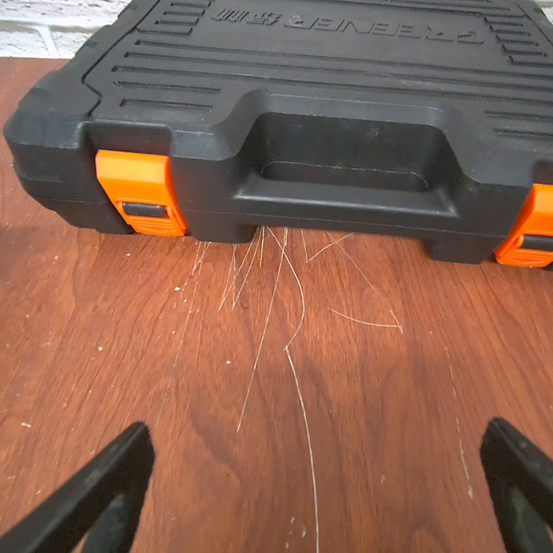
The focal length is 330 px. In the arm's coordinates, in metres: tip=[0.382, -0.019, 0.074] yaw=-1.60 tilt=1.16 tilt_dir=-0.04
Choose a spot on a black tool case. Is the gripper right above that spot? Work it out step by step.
Black tool case: at (337, 105)
Going straight down, the gripper lands at: (316, 477)
Gap right in the image ≈ 0.006 m
Gap up in the image ≈ 0.153 m
Image right, in the arm's axes = (cos(yaw), sin(yaw)) = (cos(-1.60), sin(-1.60)) = (-0.029, -1.000)
Image up, in the arm's axes = (-sin(yaw), cos(yaw)) = (1.000, -0.029)
Move = gap right × image right + gap up × image up = 0.006 × (-0.029, -1.000) + 0.153 × (1.000, -0.029) = (0.153, -0.010) m
Target = tip + move = (0.382, -0.019) + (0.153, -0.010) = (0.535, -0.029) m
Length of the move = √(0.153² + (-0.010)²) = 0.153 m
Lined up (within 0.02 m)? 0.153 ≥ 0.02, so no
